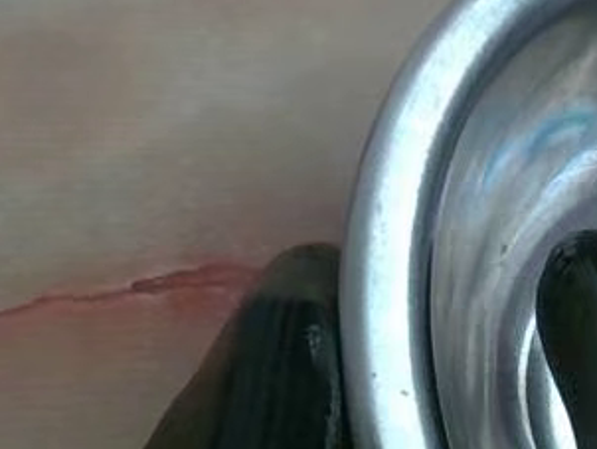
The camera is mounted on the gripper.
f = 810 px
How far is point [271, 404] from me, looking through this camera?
~7 centimeters
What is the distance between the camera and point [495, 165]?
~12 centimeters
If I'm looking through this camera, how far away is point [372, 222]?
~8 centimeters
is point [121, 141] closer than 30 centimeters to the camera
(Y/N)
Y
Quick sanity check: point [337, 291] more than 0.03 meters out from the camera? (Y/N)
Y
